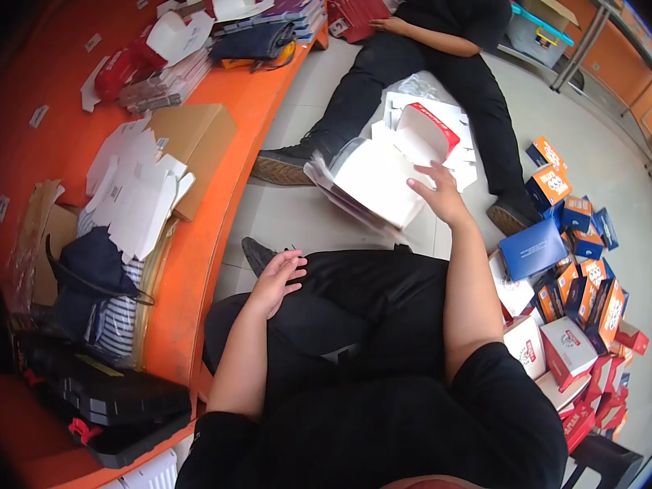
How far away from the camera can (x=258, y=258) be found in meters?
0.562

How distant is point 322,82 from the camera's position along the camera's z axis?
2.706 feet

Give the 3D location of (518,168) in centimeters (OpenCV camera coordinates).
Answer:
(61.7, -25.3, 61.0)

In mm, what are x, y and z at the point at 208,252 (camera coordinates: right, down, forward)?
(-238, 15, 470)

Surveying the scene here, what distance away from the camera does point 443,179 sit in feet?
1.239

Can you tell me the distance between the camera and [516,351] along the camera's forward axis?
0.418m

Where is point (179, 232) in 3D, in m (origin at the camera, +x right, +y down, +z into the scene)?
(-0.322, -0.029, 0.488)

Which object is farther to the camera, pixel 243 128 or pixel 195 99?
pixel 195 99

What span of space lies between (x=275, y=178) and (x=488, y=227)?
25.05 inches

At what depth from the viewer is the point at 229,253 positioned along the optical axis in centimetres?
65.1

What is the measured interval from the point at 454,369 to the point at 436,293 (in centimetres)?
14.4

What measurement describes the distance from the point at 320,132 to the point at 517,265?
0.636 metres

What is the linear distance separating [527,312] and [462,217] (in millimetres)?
428

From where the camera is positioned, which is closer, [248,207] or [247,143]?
[247,143]

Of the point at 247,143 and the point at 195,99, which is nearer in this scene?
the point at 247,143

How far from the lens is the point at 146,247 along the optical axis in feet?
1.216

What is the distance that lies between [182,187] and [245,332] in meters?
0.279

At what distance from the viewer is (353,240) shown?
26.09 inches

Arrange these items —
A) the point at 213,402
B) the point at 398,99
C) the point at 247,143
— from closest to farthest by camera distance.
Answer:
the point at 213,402, the point at 247,143, the point at 398,99

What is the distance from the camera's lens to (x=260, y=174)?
65.0cm

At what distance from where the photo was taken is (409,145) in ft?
2.327

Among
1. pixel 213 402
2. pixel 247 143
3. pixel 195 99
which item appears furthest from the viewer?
pixel 195 99

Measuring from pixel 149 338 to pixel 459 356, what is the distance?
59.8 centimetres
